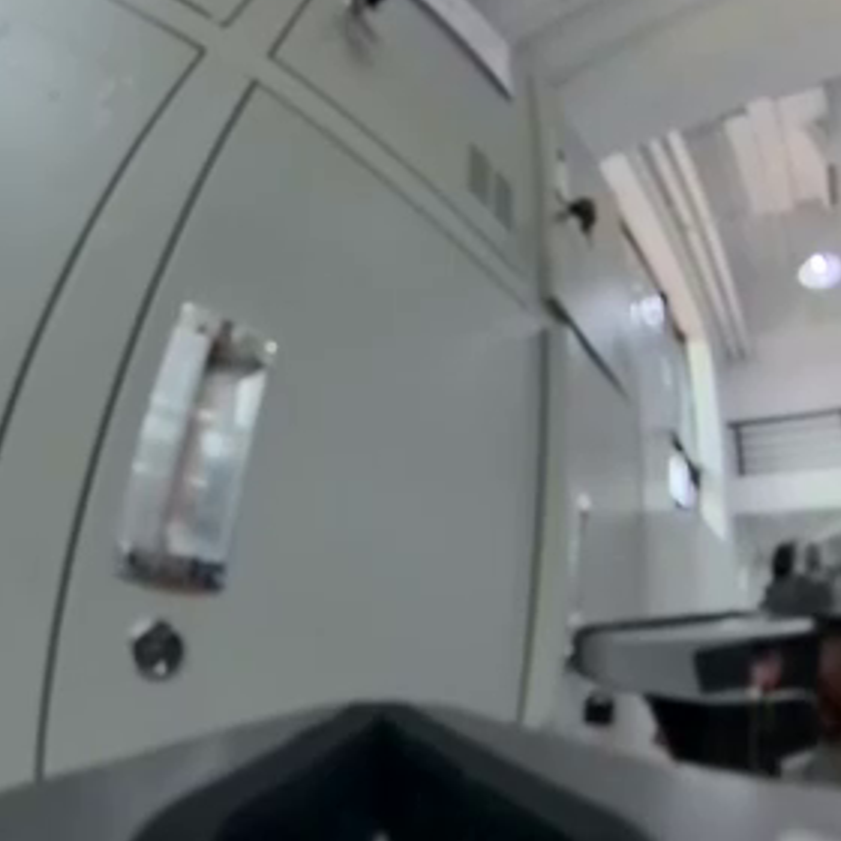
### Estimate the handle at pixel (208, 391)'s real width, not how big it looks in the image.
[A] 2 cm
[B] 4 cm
[B]

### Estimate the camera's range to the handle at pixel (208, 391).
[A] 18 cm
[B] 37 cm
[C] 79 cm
[A]

